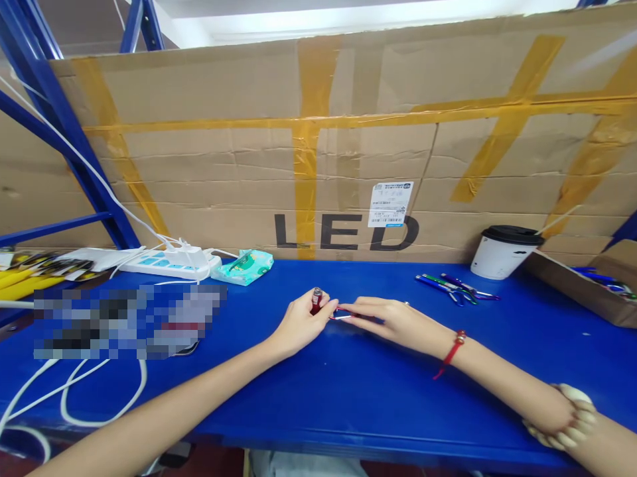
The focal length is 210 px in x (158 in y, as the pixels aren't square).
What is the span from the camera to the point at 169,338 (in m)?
0.251

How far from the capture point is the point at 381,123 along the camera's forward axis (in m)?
0.385

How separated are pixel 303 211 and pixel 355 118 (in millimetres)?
242

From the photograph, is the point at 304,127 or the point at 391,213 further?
the point at 391,213

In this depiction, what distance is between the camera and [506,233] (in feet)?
1.503

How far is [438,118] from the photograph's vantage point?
38.1 cm

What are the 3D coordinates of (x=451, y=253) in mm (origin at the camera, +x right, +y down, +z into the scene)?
(311, 46, 541)

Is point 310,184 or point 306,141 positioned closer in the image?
point 306,141

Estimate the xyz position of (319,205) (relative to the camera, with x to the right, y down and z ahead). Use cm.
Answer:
(-0.1, -9.9, 47.2)

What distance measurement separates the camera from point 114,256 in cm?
44.0

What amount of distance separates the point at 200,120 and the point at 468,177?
527 mm

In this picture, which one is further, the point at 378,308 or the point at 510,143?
the point at 510,143

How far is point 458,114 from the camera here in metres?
0.378

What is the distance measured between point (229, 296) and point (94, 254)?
15.59 inches

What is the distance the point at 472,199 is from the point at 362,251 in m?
0.260

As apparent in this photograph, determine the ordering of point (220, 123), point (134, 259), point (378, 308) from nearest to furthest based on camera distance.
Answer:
point (378, 308), point (220, 123), point (134, 259)

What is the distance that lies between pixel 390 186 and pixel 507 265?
31.6 cm

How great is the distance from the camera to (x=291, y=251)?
544 millimetres

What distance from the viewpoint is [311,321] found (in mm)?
266

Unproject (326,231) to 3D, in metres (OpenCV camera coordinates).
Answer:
(0.017, -0.022, 0.508)

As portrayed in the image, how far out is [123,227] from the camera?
459 millimetres

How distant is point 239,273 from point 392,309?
0.303 metres

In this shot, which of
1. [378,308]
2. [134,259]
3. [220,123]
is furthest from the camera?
[134,259]
